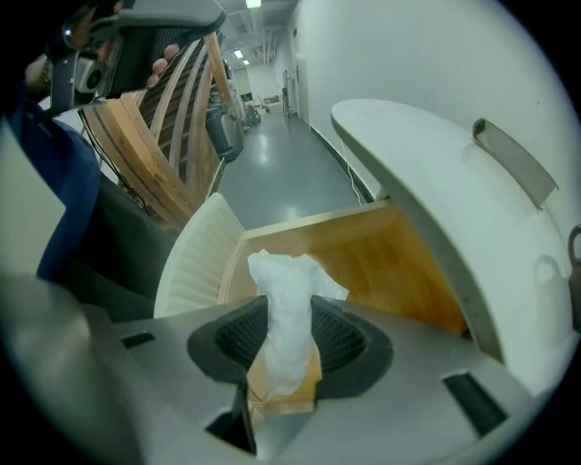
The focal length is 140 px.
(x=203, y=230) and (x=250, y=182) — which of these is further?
(x=250, y=182)

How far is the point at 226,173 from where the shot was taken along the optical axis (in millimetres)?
1456

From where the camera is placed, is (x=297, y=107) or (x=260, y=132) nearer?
(x=260, y=132)

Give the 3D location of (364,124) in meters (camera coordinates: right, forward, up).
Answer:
(0.064, 0.093, 0.091)

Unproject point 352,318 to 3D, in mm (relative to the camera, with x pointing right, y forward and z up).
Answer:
(36, 67, -51)

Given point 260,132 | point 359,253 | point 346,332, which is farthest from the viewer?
point 260,132

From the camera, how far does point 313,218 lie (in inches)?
7.75

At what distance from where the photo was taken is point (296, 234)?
0.680 ft

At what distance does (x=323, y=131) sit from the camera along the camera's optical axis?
4.999 feet

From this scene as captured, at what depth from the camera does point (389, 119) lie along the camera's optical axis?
0.105 metres

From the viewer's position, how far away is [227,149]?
1.449 metres

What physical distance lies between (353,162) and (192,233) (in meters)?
1.287

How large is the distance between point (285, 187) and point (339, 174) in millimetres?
547

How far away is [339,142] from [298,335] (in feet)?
5.098

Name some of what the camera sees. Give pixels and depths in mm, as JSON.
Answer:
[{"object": "white ribbed panel", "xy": [194, 264], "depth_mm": 123}, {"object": "desk drawer", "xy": [389, 264], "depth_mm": 232}]

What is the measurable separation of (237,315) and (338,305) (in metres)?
0.067

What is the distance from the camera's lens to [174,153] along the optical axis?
748mm

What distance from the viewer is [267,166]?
143.0 centimetres
